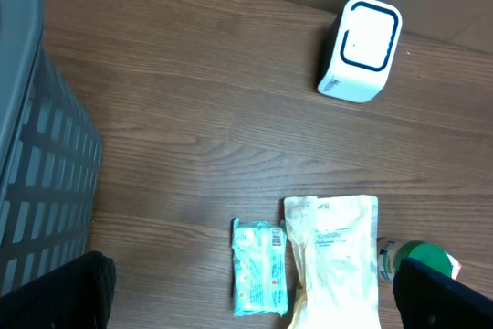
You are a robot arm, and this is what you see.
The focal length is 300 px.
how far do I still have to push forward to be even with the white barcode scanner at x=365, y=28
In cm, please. Approx. 38.5 cm.
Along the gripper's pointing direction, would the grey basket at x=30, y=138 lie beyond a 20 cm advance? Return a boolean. False
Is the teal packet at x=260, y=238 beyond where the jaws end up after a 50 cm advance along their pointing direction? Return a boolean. False
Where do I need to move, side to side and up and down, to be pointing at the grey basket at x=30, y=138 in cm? Move 13.8 cm to the left and 0.6 cm up to align with the grey basket at x=30, y=138.
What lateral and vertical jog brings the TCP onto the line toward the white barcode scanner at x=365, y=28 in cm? Correction is 15.8 cm to the right and 6.2 cm up.
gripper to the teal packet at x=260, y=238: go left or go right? Going by the photo, right.
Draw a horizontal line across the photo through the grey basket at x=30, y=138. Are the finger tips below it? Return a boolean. True.
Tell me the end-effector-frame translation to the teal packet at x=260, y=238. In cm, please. In the end effector's own frame, reaching the teal packet at x=260, y=238 takes a move of 1.1 cm to the right, 19.4 cm down and 24.7 cm forward.
